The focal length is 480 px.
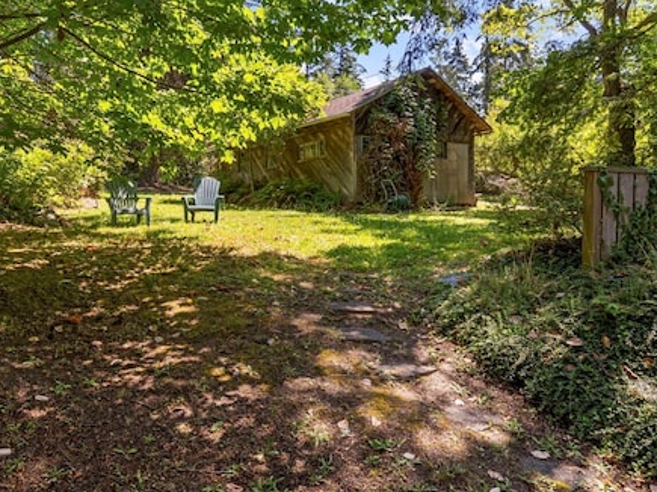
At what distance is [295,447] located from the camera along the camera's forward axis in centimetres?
240

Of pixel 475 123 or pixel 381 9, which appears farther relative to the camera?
pixel 475 123

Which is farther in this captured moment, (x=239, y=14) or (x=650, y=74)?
(x=650, y=74)

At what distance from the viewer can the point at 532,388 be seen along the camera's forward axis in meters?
3.08

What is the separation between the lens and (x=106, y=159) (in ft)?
20.1

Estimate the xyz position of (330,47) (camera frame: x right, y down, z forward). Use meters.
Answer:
(0.01, -1.56, 3.71)

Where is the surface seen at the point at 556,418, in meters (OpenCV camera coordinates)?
(1.26, 0.96, 2.90)

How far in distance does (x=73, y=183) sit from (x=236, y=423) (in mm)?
9421

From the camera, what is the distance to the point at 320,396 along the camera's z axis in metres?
2.87

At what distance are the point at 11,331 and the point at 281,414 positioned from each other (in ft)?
6.99

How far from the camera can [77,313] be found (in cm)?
382

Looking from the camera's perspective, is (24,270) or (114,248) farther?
(114,248)

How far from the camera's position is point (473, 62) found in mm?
7837

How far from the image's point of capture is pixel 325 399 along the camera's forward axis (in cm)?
284

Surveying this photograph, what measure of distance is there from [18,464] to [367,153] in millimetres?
12718

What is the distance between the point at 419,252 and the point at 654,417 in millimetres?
4111

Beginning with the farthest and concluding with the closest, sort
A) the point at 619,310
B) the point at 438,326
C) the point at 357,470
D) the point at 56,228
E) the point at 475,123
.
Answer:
the point at 475,123 → the point at 56,228 → the point at 438,326 → the point at 619,310 → the point at 357,470

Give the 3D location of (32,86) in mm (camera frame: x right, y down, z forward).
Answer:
(-3591, -1932, 5456)

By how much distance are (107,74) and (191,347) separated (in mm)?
2707

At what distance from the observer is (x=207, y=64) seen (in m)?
4.38

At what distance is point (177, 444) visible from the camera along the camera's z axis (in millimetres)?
2322

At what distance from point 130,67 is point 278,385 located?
142 inches

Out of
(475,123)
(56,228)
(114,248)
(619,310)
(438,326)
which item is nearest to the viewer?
(619,310)
